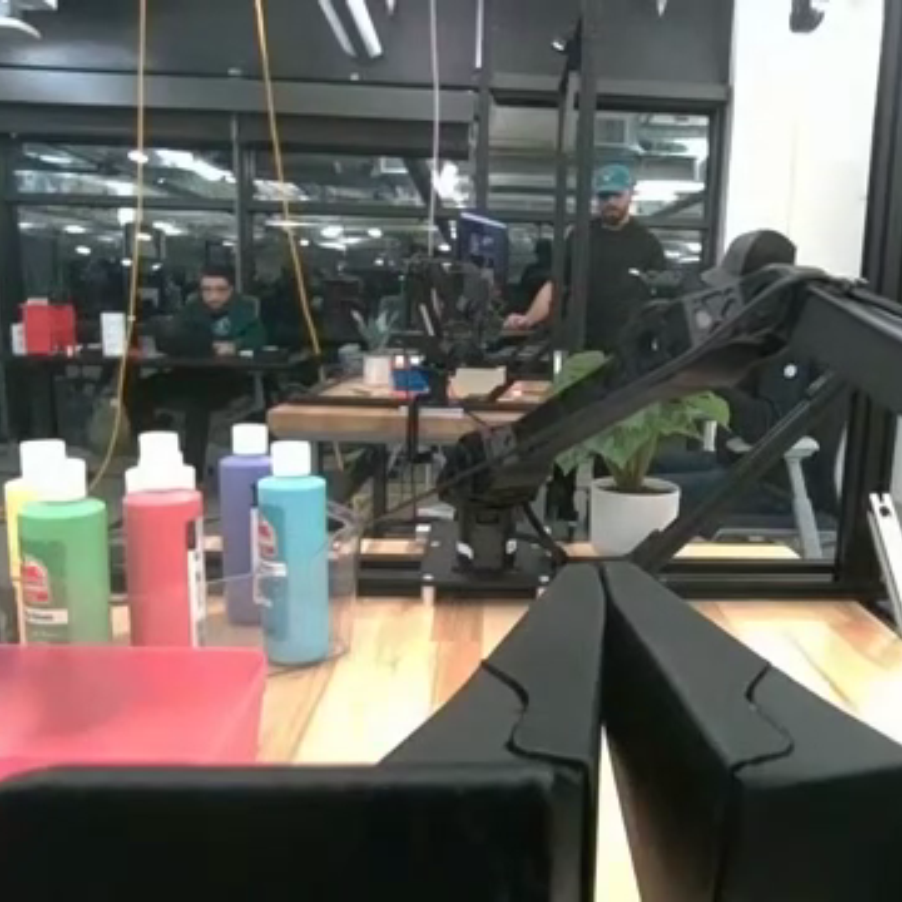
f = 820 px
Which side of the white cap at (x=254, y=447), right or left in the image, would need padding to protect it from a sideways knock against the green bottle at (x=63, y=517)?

left

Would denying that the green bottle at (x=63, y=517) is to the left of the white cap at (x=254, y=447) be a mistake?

yes

